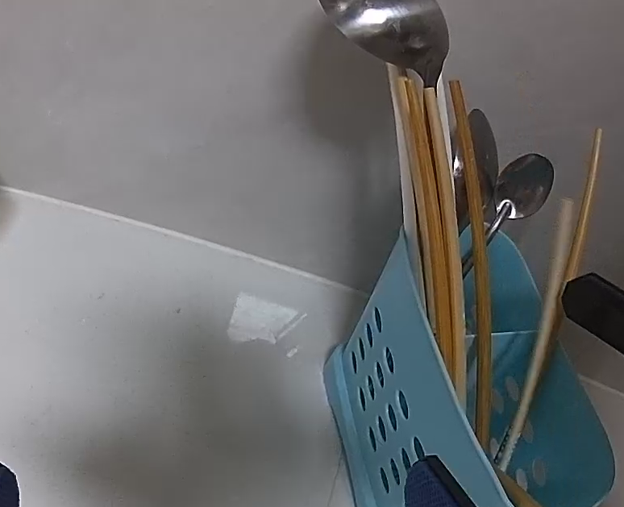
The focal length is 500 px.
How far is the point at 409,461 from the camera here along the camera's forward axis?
225mm

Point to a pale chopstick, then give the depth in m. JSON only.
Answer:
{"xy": [550, 321], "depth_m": 0.233}

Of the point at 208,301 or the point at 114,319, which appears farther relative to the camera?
the point at 208,301

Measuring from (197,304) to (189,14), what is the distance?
0.19 metres

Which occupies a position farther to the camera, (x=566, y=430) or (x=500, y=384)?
(x=500, y=384)

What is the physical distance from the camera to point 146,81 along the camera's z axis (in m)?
0.29

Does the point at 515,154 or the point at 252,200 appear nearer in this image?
the point at 515,154

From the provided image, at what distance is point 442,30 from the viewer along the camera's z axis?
0.673ft

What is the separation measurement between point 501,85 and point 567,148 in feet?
0.19

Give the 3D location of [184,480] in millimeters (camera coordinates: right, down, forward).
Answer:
(-70, 128, 253)

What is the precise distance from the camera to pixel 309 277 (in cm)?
38.5

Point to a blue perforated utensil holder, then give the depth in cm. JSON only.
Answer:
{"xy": [383, 417], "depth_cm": 25.1}

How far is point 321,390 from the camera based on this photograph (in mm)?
320

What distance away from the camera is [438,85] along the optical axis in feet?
0.69

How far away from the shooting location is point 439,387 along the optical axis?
20.2cm

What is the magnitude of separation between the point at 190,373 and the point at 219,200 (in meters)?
0.12

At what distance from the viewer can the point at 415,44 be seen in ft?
0.64

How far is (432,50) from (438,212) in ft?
0.24

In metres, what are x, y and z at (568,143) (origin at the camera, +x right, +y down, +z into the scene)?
(0.158, -0.071, 0.269)

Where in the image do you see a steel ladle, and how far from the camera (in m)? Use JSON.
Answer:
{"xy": [383, 5], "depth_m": 0.187}
